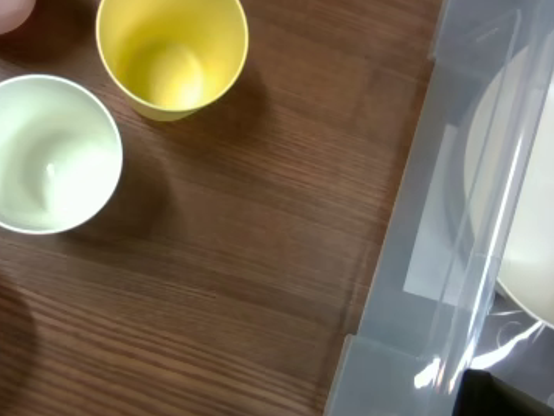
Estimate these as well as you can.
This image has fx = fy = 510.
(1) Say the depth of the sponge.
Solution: not found
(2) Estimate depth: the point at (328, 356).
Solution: 13.9 inches
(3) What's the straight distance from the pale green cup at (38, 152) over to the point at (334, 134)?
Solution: 7.8 inches
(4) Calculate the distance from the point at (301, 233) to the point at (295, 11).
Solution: 6.0 inches
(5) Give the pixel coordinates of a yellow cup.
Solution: (171, 36)
